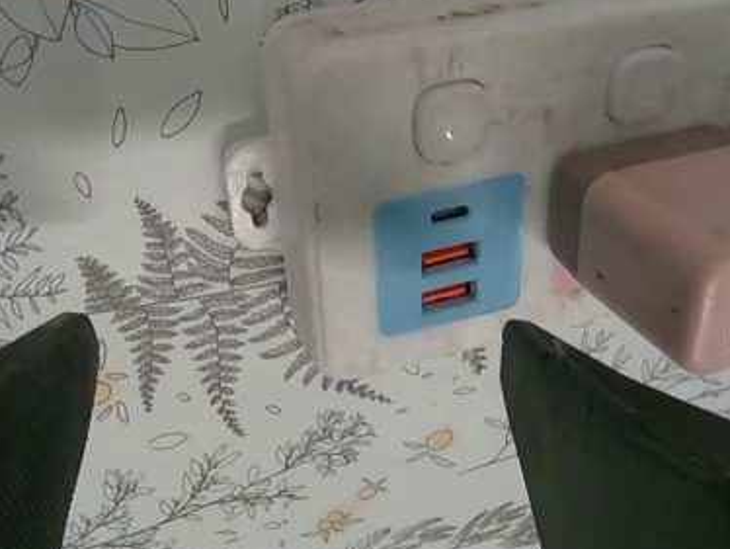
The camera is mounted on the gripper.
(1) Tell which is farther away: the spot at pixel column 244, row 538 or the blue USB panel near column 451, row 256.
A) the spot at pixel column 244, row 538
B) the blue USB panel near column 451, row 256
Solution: A) the spot at pixel column 244, row 538
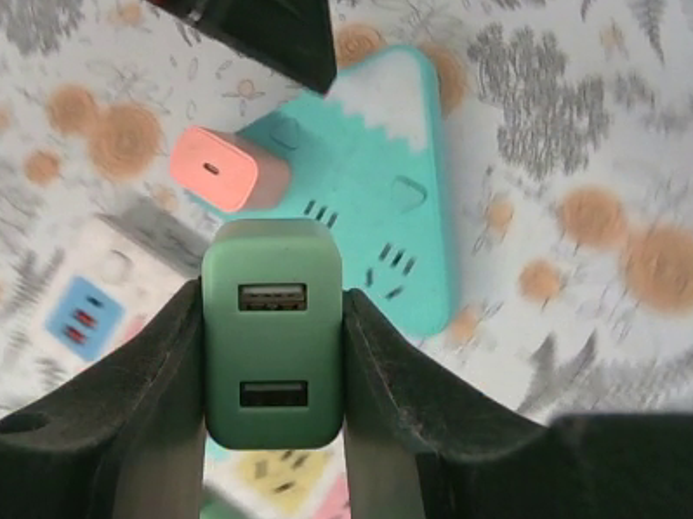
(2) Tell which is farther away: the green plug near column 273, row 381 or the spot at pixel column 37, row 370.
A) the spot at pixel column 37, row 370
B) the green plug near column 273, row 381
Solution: A) the spot at pixel column 37, row 370
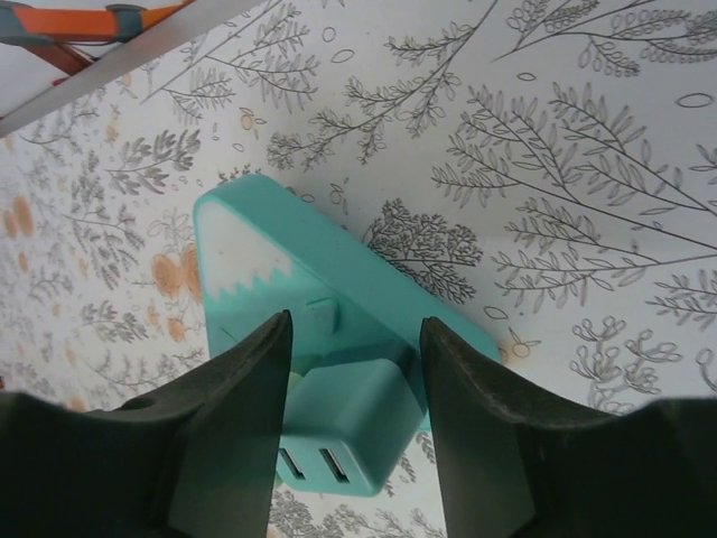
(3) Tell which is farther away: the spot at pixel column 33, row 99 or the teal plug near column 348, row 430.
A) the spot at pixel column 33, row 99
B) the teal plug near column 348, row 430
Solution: A) the spot at pixel column 33, row 99
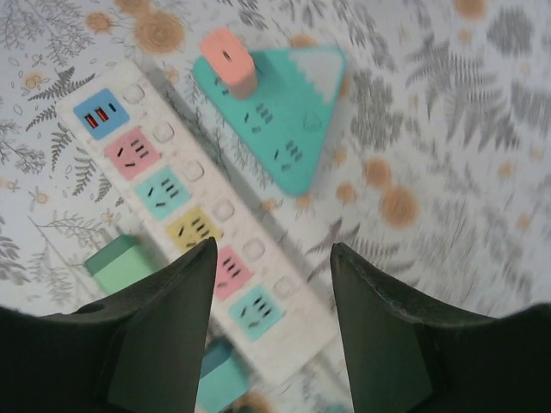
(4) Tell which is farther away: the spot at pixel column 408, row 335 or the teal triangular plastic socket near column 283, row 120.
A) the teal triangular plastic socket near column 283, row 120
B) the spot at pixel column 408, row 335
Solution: A) the teal triangular plastic socket near column 283, row 120
